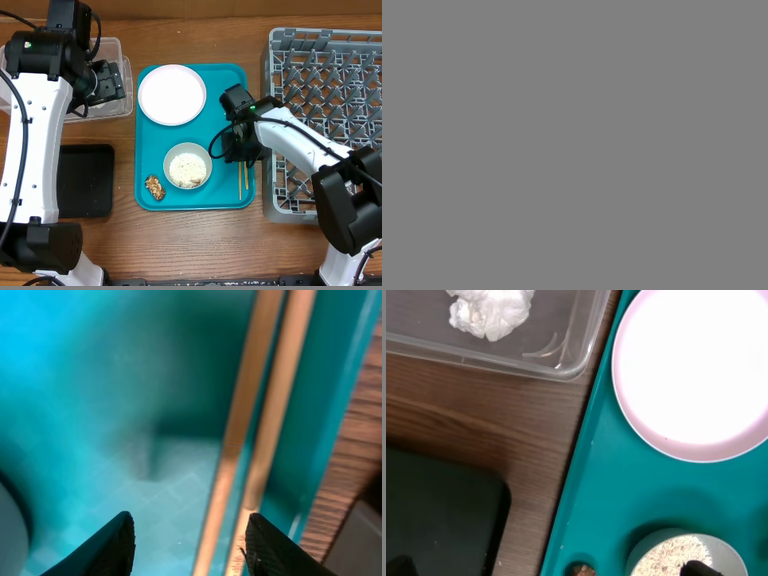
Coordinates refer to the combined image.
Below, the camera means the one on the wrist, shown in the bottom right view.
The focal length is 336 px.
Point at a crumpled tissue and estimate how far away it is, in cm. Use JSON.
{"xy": [489, 301], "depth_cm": 27.4}
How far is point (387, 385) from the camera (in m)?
0.319
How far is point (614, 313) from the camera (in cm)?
31.7
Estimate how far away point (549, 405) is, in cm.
33.1
